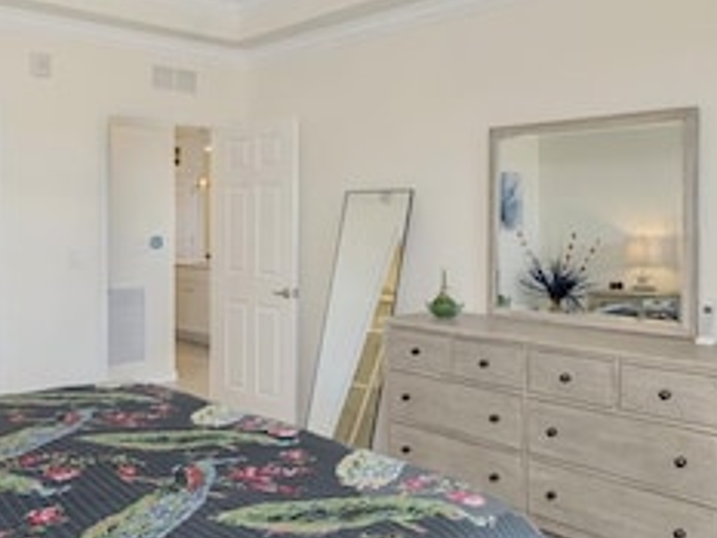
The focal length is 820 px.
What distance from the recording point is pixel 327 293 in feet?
16.8

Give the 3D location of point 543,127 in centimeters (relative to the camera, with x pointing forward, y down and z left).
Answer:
(396, -69, -86)

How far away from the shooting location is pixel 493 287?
422 cm

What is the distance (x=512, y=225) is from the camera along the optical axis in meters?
4.14

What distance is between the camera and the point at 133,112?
508 cm

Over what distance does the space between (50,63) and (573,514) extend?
12.1ft

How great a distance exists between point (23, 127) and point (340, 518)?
12.0ft

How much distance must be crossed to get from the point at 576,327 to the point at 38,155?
3.13 meters

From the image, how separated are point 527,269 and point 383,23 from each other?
169 cm

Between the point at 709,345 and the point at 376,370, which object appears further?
the point at 376,370

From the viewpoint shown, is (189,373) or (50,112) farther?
(189,373)

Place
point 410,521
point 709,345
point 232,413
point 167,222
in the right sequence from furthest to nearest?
point 167,222 > point 709,345 > point 232,413 > point 410,521

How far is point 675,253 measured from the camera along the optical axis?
3.55 m

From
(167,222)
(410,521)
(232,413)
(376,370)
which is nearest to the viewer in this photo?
(410,521)

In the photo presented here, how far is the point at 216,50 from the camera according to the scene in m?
5.46

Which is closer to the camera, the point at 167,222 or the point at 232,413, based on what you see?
the point at 232,413

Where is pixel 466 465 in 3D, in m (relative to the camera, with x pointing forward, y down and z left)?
(3.75, 0.86, -0.45)

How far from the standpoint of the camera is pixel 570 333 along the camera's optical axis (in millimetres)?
3704

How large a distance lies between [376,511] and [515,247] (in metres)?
2.52

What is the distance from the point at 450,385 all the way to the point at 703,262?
3.88 feet

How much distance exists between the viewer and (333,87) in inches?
199

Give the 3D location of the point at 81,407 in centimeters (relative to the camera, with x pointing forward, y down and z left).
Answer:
(262, 44, 91)

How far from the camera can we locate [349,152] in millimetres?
4970
